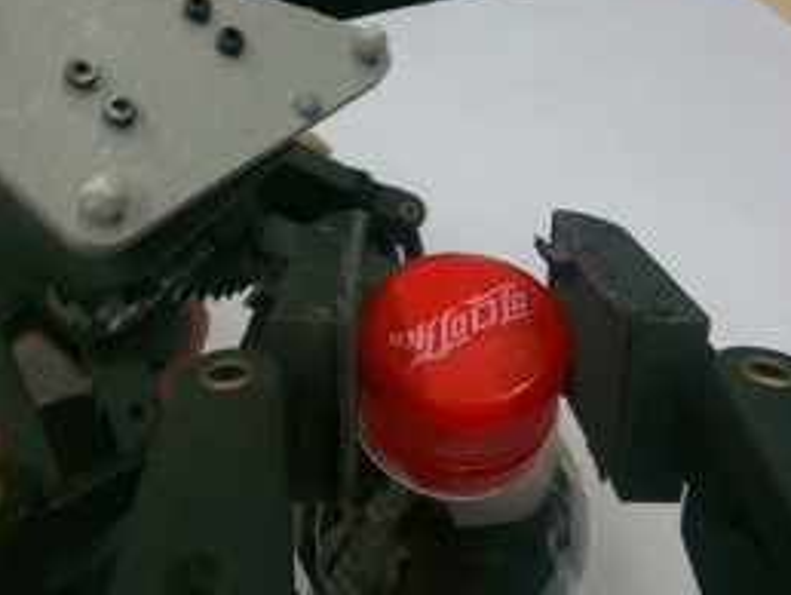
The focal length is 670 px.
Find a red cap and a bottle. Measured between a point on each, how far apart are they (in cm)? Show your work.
Red cap: at (464, 338), depth: about 8.7 cm
Bottle: at (464, 516), depth: about 11.0 cm
Offset in the image plane: about 3.4 cm
Depth offset = 11.0 - 8.7 = 2.3 cm
Straight-line distance = sqrt(offset in the image plane^2 + depth offset^2) = sqrt(3.4^2 + 2.3^2) = 4.1 cm
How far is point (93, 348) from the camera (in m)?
0.126
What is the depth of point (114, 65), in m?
0.094
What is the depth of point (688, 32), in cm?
48.7
